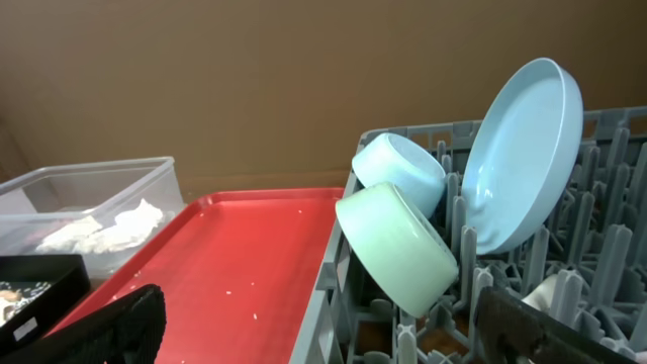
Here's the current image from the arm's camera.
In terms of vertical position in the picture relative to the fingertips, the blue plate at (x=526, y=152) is further up.
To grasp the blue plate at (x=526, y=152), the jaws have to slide right.
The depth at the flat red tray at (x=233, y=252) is 45.0 cm.
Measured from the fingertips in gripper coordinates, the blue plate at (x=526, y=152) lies 20.3 cm to the right, 3.7 cm down and 23.6 cm forward.
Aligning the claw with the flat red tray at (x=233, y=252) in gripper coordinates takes 12.2 cm to the left and 20.4 cm down.
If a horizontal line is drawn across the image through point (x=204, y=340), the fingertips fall above it.
